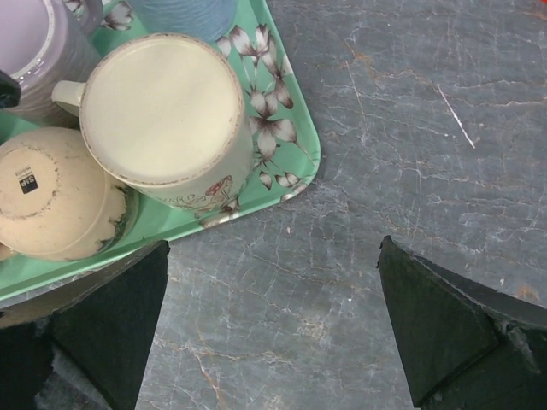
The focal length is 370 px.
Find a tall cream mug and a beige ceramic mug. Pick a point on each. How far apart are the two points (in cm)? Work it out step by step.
Tall cream mug: at (156, 102), depth ≈ 22.8 cm
Beige ceramic mug: at (58, 208), depth ≈ 23.9 cm
Difference across the image ≈ 9.5 cm
Depth difference = 23.9 - 22.8 = 1.1 cm
Straight-line distance = sqrt(difference across the image^2 + depth difference^2) = sqrt(9.5^2 + 1.1^2) = 9.6 cm
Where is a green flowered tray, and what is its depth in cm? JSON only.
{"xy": [252, 47], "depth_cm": 35.1}
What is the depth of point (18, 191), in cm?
24.0
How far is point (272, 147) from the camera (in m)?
0.335
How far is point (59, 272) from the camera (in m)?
0.315
